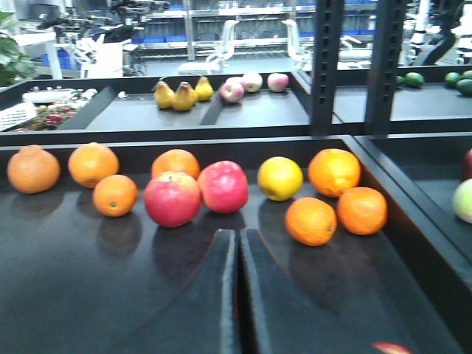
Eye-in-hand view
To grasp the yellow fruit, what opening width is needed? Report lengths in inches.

roughly 3.2 inches

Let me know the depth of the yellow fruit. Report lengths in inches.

roughly 26.1 inches

